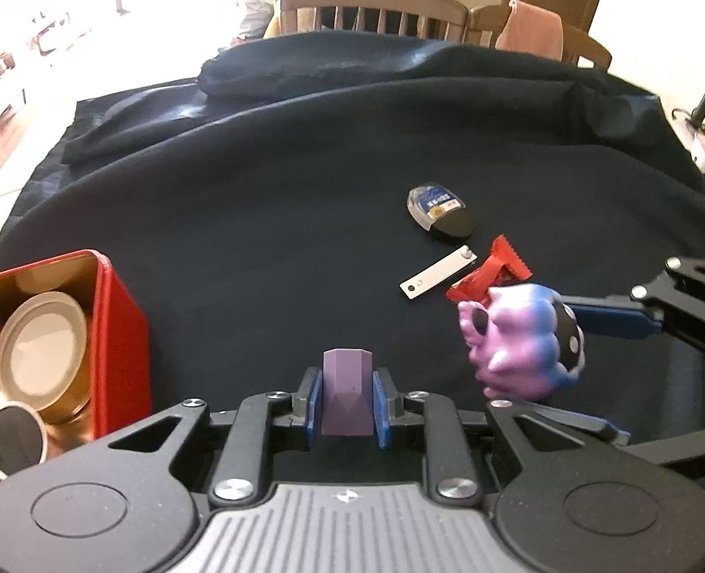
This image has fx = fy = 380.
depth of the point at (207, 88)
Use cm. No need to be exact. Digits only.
34
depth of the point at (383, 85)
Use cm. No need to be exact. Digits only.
28
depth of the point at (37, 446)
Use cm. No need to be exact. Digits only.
13
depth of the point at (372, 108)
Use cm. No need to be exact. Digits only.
28
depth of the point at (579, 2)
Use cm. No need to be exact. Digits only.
153
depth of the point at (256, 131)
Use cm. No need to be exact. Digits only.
26
